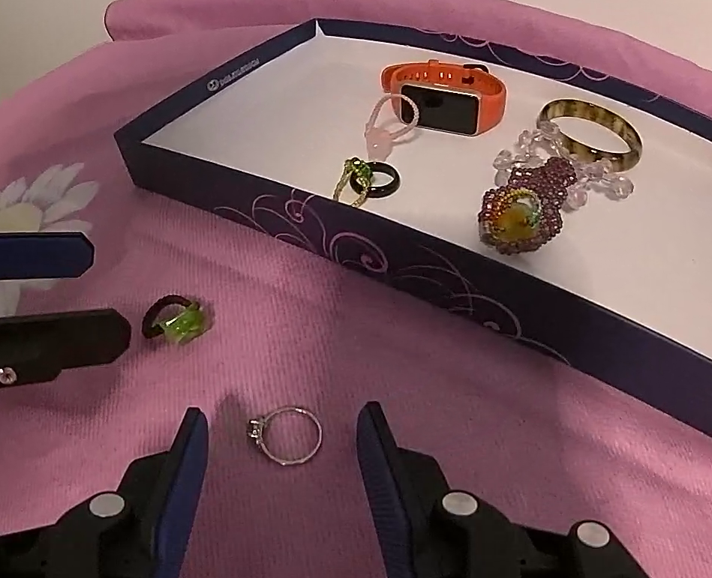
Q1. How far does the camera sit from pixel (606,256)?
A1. 169 mm

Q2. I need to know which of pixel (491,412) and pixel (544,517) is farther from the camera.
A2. Pixel (491,412)

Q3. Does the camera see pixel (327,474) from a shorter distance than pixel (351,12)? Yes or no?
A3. Yes

